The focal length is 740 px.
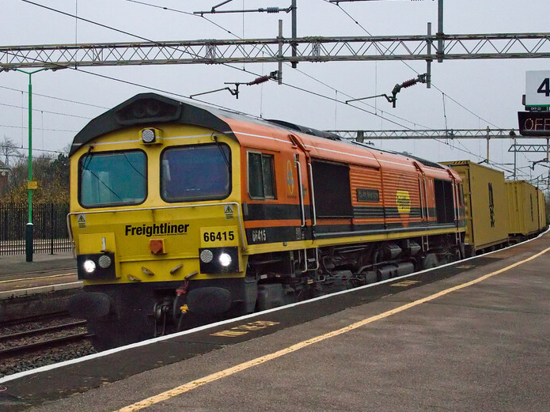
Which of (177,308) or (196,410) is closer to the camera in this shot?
(196,410)

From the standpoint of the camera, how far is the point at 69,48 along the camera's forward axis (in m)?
24.9

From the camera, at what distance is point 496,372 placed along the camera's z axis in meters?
7.41

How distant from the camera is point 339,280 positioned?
14710 mm

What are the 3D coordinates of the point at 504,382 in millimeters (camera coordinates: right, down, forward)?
(2186, 1681, 7000)

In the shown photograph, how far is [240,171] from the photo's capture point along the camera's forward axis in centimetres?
1044

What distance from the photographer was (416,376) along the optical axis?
7158 millimetres

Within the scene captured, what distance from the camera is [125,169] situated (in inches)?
438

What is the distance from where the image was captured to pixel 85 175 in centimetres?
1136

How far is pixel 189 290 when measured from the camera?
34.7ft

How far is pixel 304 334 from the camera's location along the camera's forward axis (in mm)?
9135

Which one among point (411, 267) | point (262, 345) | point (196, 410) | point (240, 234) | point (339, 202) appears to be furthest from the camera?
point (411, 267)

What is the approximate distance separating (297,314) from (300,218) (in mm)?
2074

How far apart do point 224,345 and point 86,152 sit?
452 cm

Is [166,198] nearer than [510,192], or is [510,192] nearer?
[166,198]

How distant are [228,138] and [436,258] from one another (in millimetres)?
12618

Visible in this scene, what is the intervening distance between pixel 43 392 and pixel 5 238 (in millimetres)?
27978

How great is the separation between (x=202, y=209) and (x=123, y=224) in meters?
1.30

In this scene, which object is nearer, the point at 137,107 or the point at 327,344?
the point at 327,344

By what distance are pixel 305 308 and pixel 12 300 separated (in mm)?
8086

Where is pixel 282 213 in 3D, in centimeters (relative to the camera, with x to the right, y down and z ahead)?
(11, 11, 1155)

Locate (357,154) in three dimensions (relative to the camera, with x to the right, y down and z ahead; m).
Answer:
(1.71, -1.07, 15.34)

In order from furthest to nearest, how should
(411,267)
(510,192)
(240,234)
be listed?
1. (510,192)
2. (411,267)
3. (240,234)
